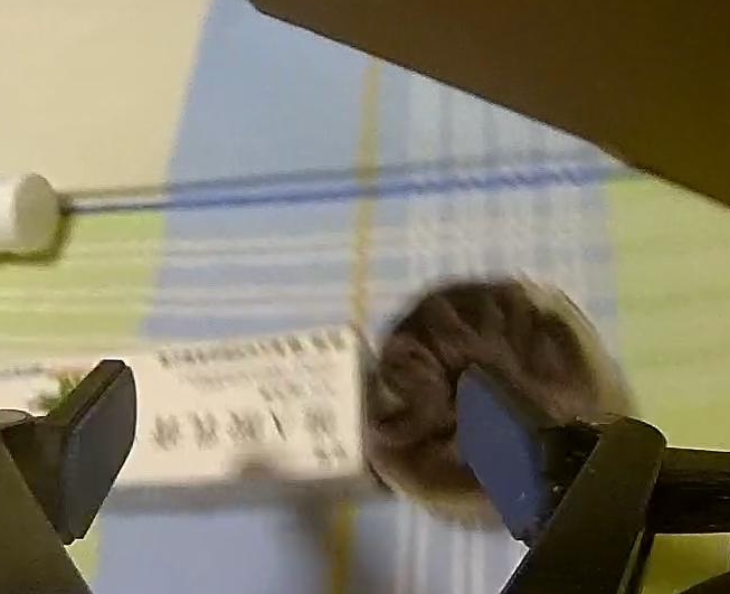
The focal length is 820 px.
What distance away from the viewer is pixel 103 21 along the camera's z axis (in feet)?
1.080

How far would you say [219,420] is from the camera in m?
0.213

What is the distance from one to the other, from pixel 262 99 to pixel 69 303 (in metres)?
0.099

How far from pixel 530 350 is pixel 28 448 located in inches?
5.01

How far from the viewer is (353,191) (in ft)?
0.879

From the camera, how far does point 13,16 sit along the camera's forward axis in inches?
13.59

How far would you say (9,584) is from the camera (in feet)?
0.209

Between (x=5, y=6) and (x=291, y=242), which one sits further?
(x=5, y=6)

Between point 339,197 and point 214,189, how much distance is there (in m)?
0.044

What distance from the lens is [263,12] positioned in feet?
1.019

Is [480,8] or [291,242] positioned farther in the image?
[291,242]

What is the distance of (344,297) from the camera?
0.252m

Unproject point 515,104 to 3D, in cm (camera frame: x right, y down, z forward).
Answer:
(4.9, -6.1, 26.3)

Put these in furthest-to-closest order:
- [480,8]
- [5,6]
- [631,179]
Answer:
[5,6] → [631,179] → [480,8]

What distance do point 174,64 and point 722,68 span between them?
0.674 feet

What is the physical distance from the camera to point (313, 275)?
0.848 ft

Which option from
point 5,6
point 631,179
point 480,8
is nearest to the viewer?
point 480,8

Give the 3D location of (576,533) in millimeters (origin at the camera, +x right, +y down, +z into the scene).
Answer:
(20, 23, 76)

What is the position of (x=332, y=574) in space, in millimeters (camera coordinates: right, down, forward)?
(-8, 74, 215)

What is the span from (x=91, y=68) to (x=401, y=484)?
8.55 inches

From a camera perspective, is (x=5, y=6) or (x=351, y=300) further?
(x=5, y=6)

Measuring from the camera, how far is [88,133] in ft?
0.994

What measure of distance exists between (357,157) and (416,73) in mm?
38
